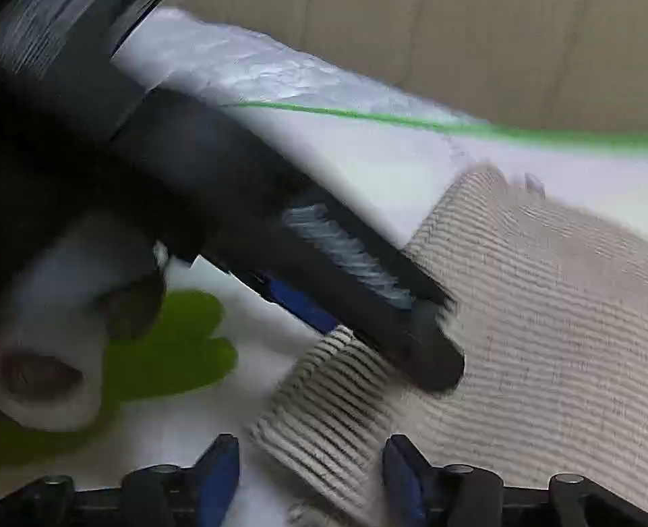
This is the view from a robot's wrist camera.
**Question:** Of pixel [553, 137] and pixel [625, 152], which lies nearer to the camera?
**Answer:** Pixel [625, 152] is closest.

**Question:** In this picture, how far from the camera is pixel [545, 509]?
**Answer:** Around 7.9 cm.

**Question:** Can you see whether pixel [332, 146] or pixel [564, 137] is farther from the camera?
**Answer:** Pixel [564, 137], it's more distant.

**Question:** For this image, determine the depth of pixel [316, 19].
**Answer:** I'd say 65.5 cm.

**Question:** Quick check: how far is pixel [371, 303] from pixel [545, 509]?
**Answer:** About 5.9 cm, straight-line.

